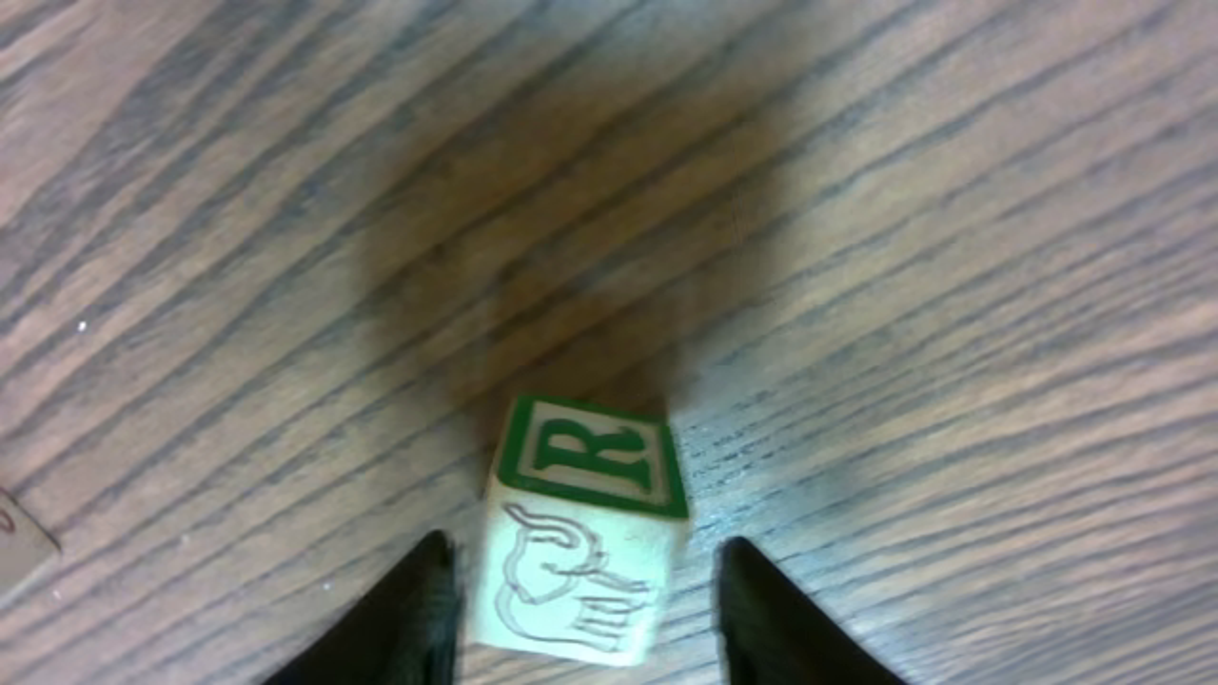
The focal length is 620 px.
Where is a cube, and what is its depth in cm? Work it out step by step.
Location: (585, 533)
Opposite edges: (486, 515), (681, 548)
Size in the image = sqrt((681 - 486)^2 + (548 - 515)^2) = 198 px
Physical size ≈ 2.9 cm
Distance from the camera = focal length * physical size / size in the image = 620 * 2.9 / 198 = 9.1 cm
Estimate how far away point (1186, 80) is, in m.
0.10
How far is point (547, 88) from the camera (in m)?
0.09
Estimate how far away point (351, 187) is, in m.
0.10
